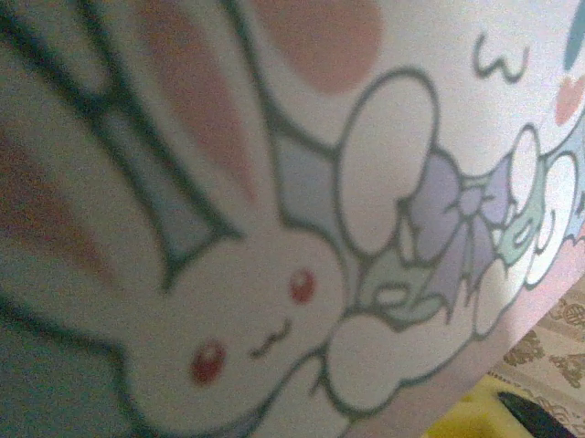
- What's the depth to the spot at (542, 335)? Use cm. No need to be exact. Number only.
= 51
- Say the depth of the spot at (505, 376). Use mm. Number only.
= 526
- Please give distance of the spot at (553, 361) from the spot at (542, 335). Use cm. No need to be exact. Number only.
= 4
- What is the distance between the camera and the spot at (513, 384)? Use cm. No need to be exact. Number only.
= 52
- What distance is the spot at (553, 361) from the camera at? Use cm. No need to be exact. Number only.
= 50
